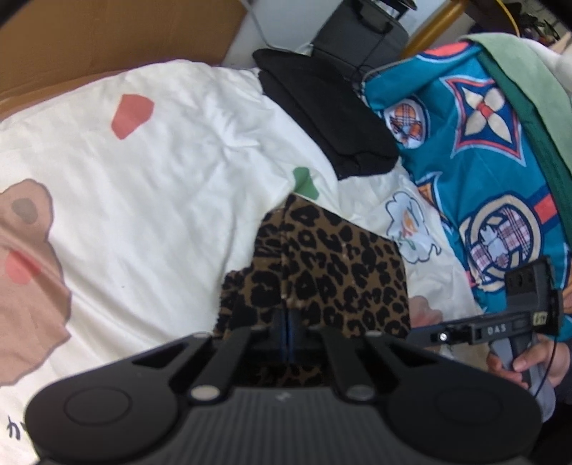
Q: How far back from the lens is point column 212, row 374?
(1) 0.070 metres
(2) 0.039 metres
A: 1
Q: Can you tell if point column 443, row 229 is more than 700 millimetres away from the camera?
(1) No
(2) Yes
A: 1
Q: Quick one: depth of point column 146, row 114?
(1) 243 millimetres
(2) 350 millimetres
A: 1
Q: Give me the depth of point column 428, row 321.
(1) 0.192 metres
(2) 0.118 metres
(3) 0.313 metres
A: 3
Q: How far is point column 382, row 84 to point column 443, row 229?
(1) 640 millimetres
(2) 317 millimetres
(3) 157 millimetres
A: 2
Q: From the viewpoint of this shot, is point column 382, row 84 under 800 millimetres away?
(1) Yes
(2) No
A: 1
